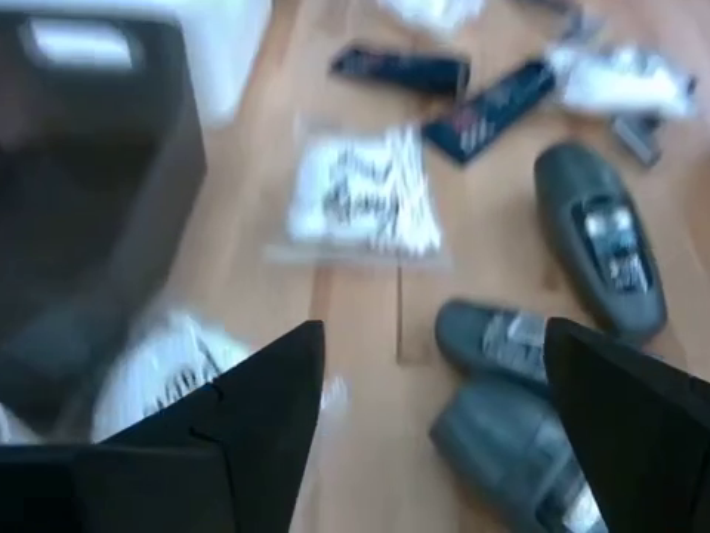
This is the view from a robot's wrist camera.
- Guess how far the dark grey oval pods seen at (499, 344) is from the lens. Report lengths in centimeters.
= 20.6
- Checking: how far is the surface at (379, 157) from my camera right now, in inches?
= 10.4
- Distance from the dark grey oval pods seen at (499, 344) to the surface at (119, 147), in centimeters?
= 25.8
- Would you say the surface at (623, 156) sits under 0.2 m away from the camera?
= no
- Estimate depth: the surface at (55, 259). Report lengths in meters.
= 0.264
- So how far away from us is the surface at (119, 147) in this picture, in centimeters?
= 31.4
